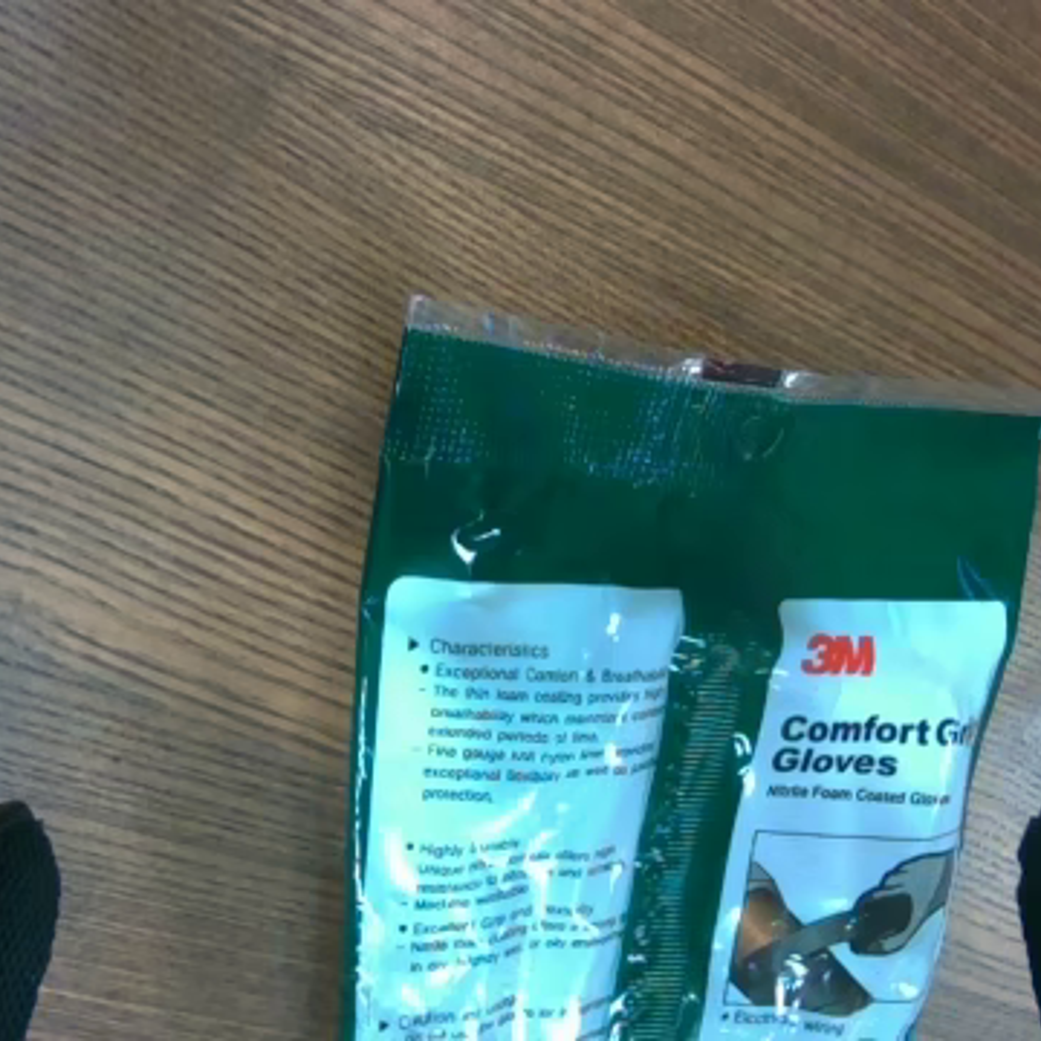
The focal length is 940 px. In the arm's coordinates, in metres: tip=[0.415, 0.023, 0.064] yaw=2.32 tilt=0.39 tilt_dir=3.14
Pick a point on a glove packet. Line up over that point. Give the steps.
Glove packet: at (698, 550)
Spot straight below the gripper: (430, 664)
Offset right in the image ≈ 0.047 m
Offset up in the image ≈ 0.017 m
Image right, in the arm's axes = (cos(yaw), sin(yaw)) = (cos(2.32), sin(2.32)) = (-0.681, 0.732)
Image up, in the arm's axes = (-sin(yaw), cos(yaw)) = (-0.732, -0.681)
Move = offset right × image right + offset up × image up = 0.047 × (-0.681, 0.732) + 0.017 × (-0.732, -0.681) = (-0.044, 0.023) m
New position = tip + move = (0.415, 0.023) + (-0.044, 0.023) = (0.371, 0.046) m
Length of the move = √((-0.044)² + 0.023²) = 0.050 m
Lined up before moving (within 0.02 m)? 0.050 ≥ 0.02, so no
